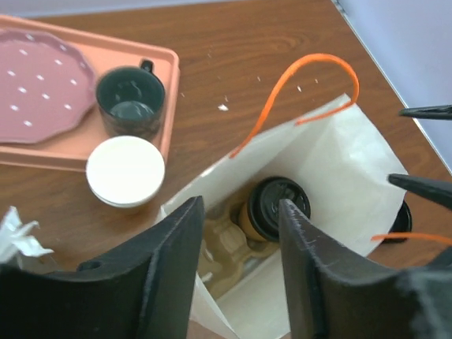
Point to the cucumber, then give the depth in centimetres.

This photo doesn't show any cucumber.

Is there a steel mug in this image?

no

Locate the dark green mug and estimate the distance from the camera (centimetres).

<130, 103>, 46.6 centimeters

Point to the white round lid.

<125, 170>

